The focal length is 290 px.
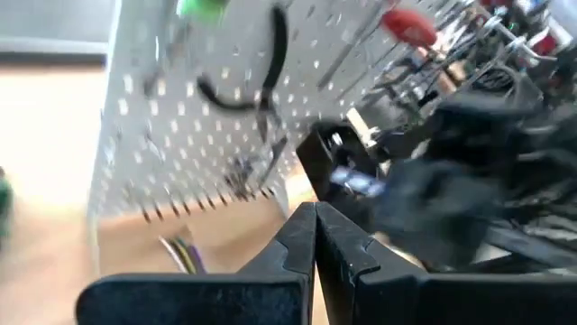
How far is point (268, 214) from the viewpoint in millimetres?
552

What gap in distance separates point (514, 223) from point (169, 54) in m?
0.248

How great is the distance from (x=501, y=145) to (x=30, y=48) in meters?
0.619

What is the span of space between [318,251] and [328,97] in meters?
0.254

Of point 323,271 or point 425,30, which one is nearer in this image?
point 323,271

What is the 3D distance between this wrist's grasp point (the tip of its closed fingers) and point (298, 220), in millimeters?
25

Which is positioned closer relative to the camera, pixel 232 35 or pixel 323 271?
pixel 323 271

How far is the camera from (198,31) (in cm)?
18.3

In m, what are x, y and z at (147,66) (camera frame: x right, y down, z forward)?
(-0.093, -0.064, 0.189)

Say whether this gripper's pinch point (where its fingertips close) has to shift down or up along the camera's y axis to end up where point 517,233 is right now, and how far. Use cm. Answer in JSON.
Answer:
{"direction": "down", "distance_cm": 2.3}

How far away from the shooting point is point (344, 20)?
23.3cm

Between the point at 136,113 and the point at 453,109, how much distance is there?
0.762 feet

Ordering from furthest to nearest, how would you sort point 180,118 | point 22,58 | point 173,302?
1. point 22,58
2. point 180,118
3. point 173,302

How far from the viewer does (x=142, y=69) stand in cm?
18.9

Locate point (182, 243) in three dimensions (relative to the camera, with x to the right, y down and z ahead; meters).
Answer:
(-0.161, 0.117, 0.433)

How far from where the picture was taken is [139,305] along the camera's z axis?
0.036 meters

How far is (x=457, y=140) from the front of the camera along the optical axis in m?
0.212

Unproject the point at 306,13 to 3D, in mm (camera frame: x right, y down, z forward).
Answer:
(11, -109, 210)

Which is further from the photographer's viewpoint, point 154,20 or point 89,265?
point 89,265

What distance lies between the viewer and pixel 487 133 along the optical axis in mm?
198

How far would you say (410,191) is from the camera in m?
0.186

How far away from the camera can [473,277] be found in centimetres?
3.5

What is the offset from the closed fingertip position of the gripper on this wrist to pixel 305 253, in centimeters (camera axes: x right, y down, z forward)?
(-0.7, 0.1, -4.3)

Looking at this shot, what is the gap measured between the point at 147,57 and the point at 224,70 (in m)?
0.057

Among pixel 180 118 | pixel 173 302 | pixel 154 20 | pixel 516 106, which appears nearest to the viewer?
pixel 173 302

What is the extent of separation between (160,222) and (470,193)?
0.400 metres

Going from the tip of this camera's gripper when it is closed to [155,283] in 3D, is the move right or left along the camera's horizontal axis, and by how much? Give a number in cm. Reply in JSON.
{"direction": "left", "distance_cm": 2.6}
